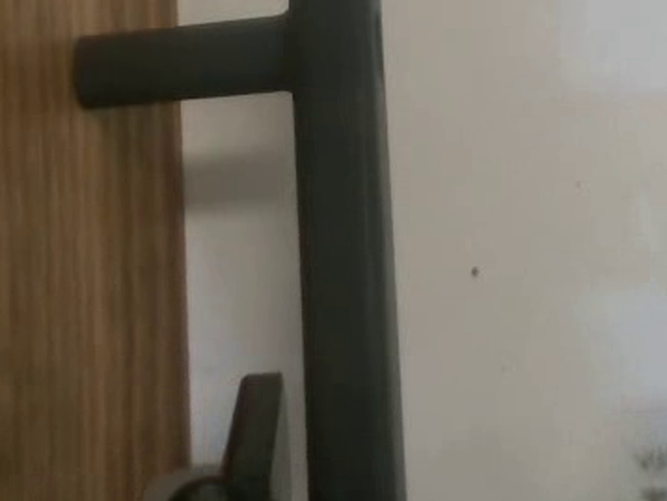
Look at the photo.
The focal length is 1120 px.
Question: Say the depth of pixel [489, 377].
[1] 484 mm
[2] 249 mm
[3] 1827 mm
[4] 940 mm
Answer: [2] 249 mm

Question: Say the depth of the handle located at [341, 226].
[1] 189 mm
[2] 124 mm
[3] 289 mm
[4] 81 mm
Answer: [1] 189 mm

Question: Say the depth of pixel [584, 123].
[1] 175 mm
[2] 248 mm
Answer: [2] 248 mm

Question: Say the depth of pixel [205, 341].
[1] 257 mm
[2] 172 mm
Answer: [1] 257 mm

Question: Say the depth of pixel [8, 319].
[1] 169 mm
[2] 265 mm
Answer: [1] 169 mm

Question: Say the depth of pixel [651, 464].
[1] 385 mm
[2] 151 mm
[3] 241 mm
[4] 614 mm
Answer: [3] 241 mm

